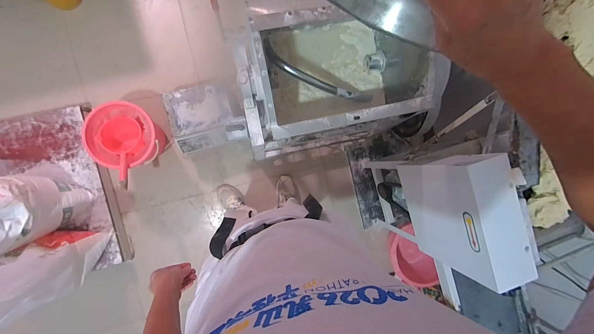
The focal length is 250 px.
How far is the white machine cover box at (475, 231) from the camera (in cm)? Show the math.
Endpoints: (473, 154), (497, 293)
Real span: about 47.6 cm
Span in pixels = sqrt((497 - 473)^2 + (293 - 154)^2) = 141 px
Depth = focal length * real span / span in pixels = 250 * 47.6 / 141 = 84.4 cm
